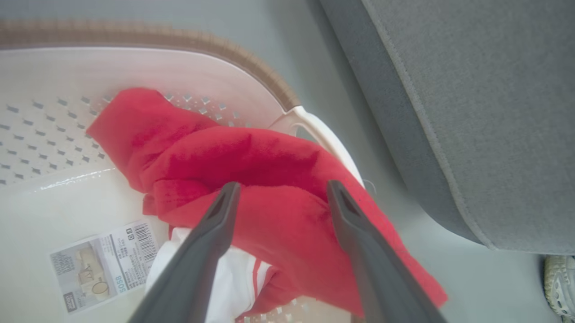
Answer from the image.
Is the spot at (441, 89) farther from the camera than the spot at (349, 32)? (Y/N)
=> N.
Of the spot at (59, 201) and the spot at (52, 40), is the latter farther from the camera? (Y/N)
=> N.
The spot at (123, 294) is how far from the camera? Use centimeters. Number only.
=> 19.6
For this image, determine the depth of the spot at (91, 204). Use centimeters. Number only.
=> 19.8
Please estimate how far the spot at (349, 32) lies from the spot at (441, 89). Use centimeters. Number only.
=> 15.7
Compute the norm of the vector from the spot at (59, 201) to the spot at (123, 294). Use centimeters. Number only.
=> 10.4
